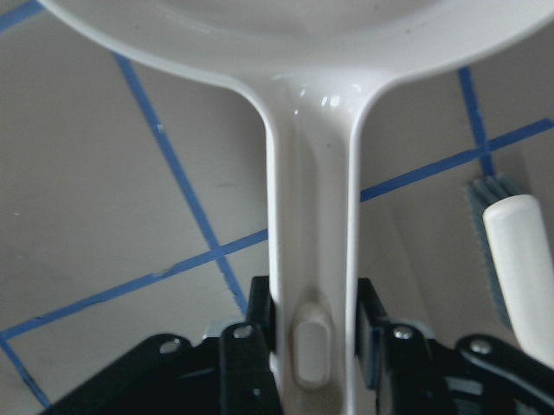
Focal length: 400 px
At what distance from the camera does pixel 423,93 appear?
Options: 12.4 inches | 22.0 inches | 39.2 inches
12.4 inches
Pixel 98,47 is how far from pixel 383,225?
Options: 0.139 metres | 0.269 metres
0.269 metres
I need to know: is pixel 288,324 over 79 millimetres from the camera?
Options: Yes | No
Yes
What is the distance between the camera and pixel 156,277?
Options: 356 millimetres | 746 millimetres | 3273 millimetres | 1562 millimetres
356 millimetres
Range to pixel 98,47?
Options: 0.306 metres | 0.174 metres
0.306 metres
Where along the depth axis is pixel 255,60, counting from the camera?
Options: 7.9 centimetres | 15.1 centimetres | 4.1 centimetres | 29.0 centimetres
15.1 centimetres
